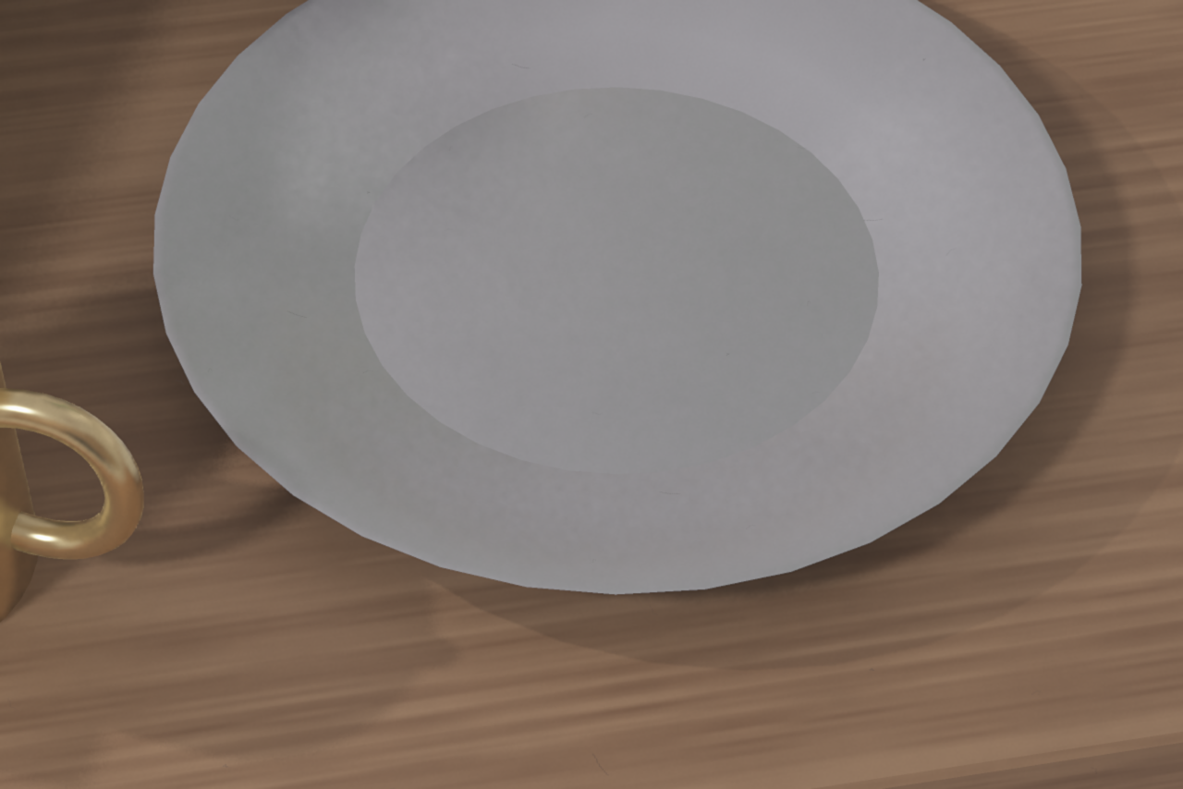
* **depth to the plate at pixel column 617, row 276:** 33.0 in
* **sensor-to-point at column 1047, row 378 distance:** 31.0 in
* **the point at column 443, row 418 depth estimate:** 31.6 in
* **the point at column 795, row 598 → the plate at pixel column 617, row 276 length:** 4.8 in
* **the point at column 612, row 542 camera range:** 30.0 in
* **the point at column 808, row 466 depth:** 31.0 in
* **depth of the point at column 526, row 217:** 33.6 in
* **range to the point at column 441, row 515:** 30.1 in
